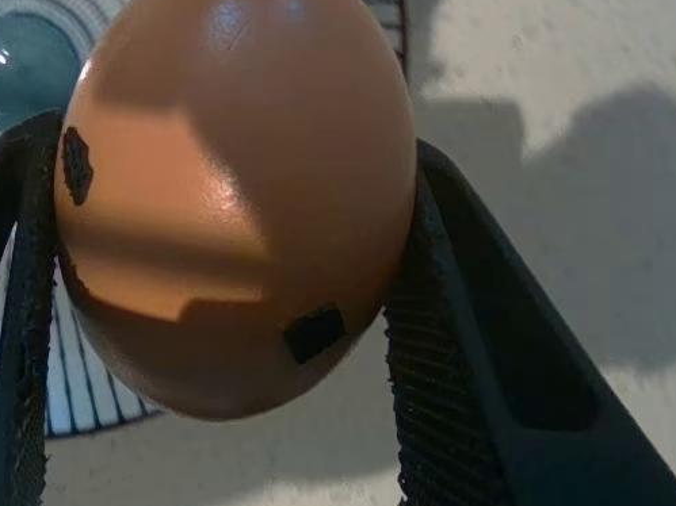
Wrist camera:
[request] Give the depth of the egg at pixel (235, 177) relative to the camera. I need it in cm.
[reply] Around 8.4 centimeters
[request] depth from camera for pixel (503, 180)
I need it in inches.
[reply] Around 11.0 inches
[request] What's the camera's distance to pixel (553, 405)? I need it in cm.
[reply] Around 8.5 centimeters
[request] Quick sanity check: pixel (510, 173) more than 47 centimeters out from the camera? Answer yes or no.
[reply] No
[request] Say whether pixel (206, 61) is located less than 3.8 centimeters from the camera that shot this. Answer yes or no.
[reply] No
